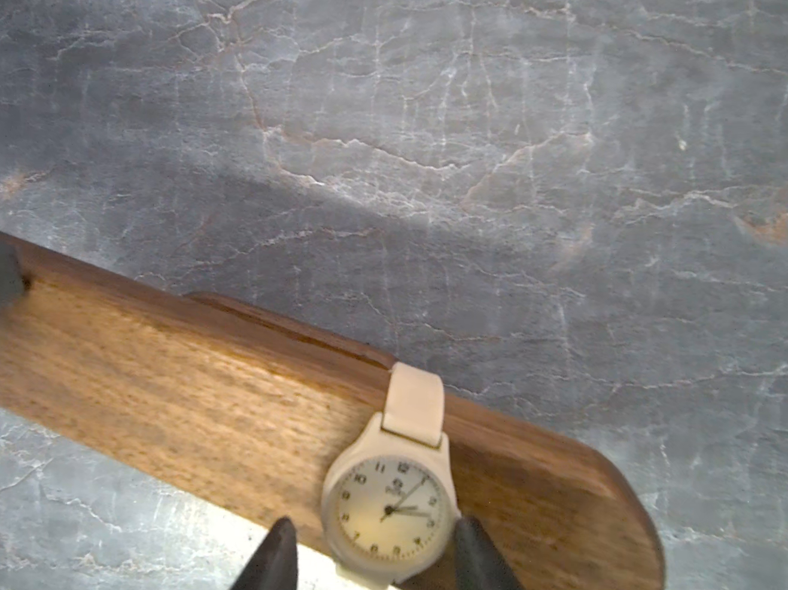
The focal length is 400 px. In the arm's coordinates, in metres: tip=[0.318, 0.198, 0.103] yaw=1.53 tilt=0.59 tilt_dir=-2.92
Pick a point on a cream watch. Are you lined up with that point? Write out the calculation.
Cream watch: pixel (388, 506)
Going straight down, the gripper lands at: (373, 545)
Error right in the image ≈ 0.005 m
Error up in the image ≈ 0.010 m
Image right, in the arm's axes = (cos(yaw), sin(yaw)) = (cos(1.53), sin(1.53)) = (0.041, 0.999)
Image up, in the arm's axes = (-sin(yaw), cos(yaw)) = (-0.999, 0.041)
Move = error right × image right + error up × image up = 0.005 × (0.041, 0.999) + 0.010 × (-0.999, 0.041) = (-0.010, 0.005) m
Target = tip + move = (0.318, 0.198) + (-0.010, 0.005) = (0.308, 0.203) m
Length of the move = √((-0.010)² + 0.005²) = 0.011 m
Lined up (within 0.02 m)? 0.011 < 0.02, so yes
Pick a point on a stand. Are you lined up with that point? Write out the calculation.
Stand: pixel (193, 396)
Going straight down, the gripper lands at: (373, 545)
Error right in the image ≈ -0.048 m
Error up in the image ≈ 0.031 m
Image right, in the arm's axes = (cos(yaw), sin(yaw)) = (cos(1.53), sin(1.53)) = (0.041, 0.999)
Image up, in the arm's axes = (-sin(yaw), cos(yaw)) = (-0.999, 0.041)
Move = error right × image right + error up × image up = -0.048 × (0.041, 0.999) + 0.031 × (-0.999, 0.041) = (-0.033, -0.047) m
Target = tip + move = (0.318, 0.198) + (-0.033, -0.047) = (0.285, 0.151) m
Length of the move = √((-0.033)² + (-0.047)²) = 0.057 m
Lined up (within 0.02 m)? 0.057 ≥ 0.02, so no
